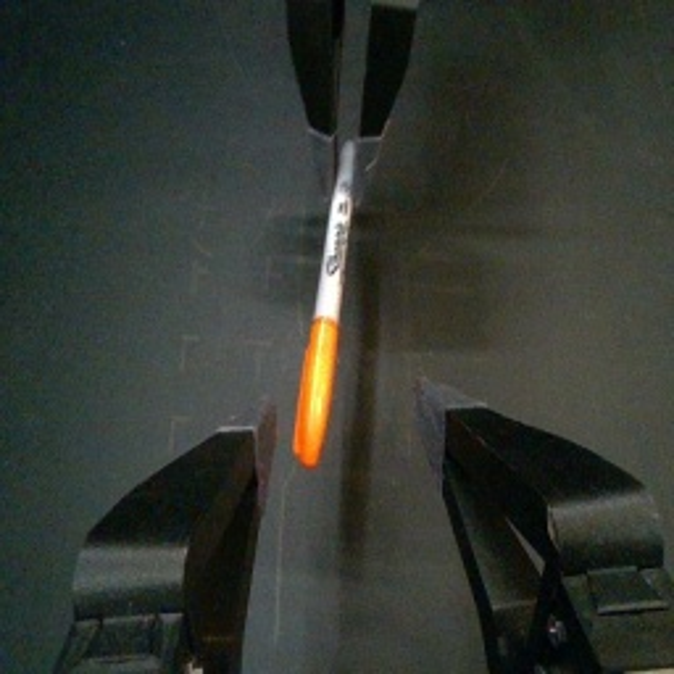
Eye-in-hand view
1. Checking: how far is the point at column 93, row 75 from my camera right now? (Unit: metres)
Roughly 0.346 metres.
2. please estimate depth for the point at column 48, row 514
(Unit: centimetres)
Roughly 24.3 centimetres.
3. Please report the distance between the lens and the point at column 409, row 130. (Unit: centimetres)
Roughly 31.5 centimetres.
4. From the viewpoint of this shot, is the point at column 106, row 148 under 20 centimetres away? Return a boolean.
False
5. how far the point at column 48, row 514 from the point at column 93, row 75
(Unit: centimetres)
Roughly 27.0 centimetres.
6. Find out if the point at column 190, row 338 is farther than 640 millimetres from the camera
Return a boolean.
False
